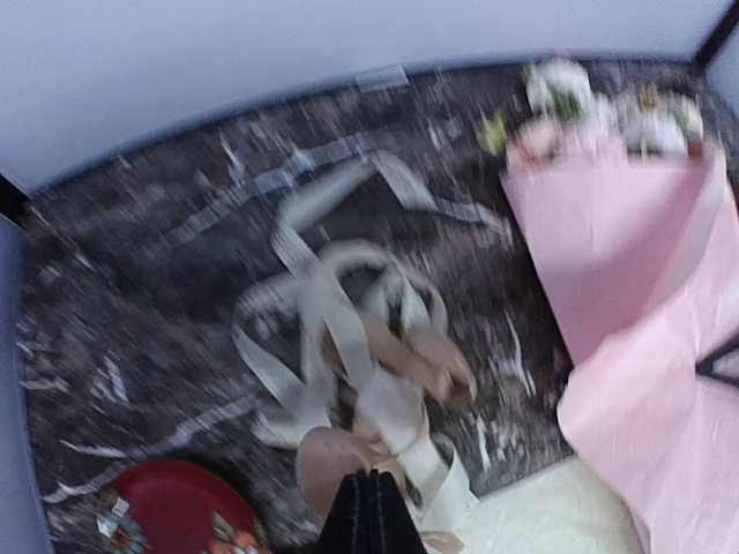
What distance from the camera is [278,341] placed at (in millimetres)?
299

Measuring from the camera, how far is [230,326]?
12.14 inches

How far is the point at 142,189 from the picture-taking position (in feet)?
1.150

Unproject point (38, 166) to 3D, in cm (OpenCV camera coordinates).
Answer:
(-40.8, -14.2, 37.5)

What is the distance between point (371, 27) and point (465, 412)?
38.6cm

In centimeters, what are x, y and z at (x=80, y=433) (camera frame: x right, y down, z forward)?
(-24.9, 13.8, 27.4)

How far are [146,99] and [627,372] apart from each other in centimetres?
54.8

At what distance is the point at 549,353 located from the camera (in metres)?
0.303

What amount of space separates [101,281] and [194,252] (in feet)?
0.335

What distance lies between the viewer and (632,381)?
0.892 ft

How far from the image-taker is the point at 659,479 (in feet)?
0.774

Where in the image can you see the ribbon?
(346, 456)

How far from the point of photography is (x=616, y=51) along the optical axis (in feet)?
1.403

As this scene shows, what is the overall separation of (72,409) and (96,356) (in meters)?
0.057

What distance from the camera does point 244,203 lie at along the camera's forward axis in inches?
13.56

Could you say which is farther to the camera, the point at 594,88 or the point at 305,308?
the point at 594,88

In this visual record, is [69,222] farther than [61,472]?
Yes

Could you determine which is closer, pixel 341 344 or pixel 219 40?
pixel 341 344
